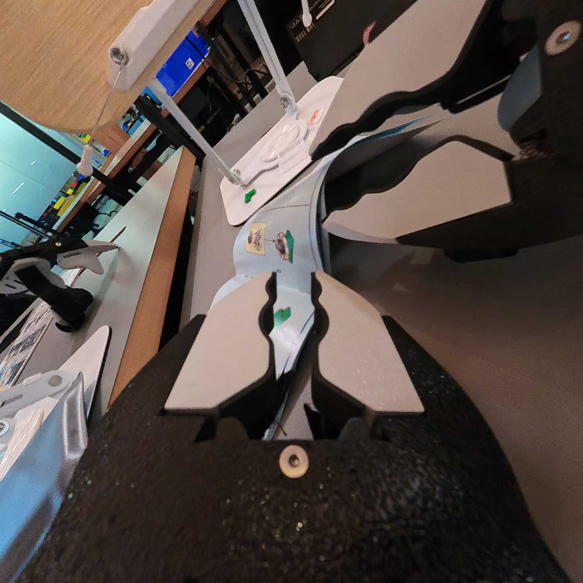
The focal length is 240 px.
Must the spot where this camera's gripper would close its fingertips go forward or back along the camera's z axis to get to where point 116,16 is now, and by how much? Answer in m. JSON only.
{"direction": "forward", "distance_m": 0.051}

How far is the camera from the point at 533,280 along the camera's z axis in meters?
0.116

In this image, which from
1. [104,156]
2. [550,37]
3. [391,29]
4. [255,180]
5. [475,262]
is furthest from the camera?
[104,156]

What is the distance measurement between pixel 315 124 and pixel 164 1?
0.558ft

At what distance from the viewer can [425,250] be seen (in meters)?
0.154

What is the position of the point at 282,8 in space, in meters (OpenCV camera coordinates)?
(-0.046, -1.450, 1.251)

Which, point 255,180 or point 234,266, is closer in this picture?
point 234,266

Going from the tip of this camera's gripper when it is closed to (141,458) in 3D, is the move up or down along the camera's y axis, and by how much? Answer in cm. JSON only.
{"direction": "down", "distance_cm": 4.6}

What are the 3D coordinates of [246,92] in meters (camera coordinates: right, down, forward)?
(-0.242, -1.061, 1.306)

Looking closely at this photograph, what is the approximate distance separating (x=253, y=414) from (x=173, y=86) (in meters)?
1.833

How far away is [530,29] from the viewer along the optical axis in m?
0.071

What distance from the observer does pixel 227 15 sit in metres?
1.141

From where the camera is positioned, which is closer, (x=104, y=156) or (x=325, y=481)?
(x=325, y=481)

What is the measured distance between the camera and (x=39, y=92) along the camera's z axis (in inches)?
7.27

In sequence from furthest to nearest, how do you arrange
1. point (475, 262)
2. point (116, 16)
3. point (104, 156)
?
1. point (104, 156)
2. point (116, 16)
3. point (475, 262)

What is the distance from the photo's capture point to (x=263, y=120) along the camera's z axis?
440 mm

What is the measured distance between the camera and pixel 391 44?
91 mm

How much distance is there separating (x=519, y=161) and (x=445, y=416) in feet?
0.253

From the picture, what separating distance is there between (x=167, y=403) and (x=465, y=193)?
0.375 feet

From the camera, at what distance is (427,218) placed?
0.317 ft

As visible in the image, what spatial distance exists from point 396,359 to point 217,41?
1892 mm

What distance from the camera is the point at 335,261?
0.635 feet

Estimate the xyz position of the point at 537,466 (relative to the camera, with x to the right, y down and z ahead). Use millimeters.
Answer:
(91, 65, 91)

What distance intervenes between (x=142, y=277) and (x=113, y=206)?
2.404 meters

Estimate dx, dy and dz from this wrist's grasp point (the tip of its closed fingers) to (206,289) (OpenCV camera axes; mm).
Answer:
(-100, 7, 144)

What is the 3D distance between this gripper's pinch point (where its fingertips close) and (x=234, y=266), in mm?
147

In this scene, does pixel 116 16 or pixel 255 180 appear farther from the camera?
pixel 255 180
